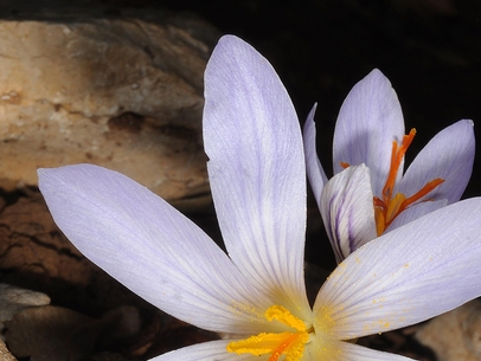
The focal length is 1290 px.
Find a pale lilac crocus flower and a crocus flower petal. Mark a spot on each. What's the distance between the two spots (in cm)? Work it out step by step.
Pale lilac crocus flower: pixel (281, 340), depth ≈ 15.1 cm
Crocus flower petal: pixel (255, 169), depth ≈ 14.9 cm
Difference across the image ≈ 2.0 cm
Depth difference = 15.1 − 14.9 = 0.2 cm
Distance = √(difference across the image² + depth difference²) = √(2.0² + 0.2²) = 2.0 cm
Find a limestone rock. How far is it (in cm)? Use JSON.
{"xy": [479, 339], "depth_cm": 19.8}
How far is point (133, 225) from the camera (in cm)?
14.8
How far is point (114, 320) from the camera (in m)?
0.18
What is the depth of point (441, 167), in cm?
16.4
